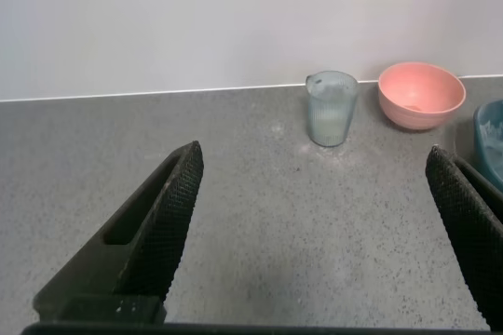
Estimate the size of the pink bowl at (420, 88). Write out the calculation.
Physical span ~ 14.3 cm
Edges: (379, 95), (465, 95)
Span in pixels = 465 - 379 = 86 px
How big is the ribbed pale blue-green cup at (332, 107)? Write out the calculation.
Physical span ~ 12.6 cm
Edges: (332, 71), (332, 145)
Span in pixels = 145 - 71 = 74 px
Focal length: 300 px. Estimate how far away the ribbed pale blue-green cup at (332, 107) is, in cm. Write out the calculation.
Depth = focal length * physical span / span in pixels = 300 * 12.6 / 74 = 51.1 cm
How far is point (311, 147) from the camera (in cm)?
54.3
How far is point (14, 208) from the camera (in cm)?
48.2
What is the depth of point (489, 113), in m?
0.478
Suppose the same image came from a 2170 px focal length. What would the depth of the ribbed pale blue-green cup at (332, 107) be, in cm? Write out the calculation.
Depth = focal length * physical span / span in pixels = 2170 * 12.6 / 74 = 369.5 cm
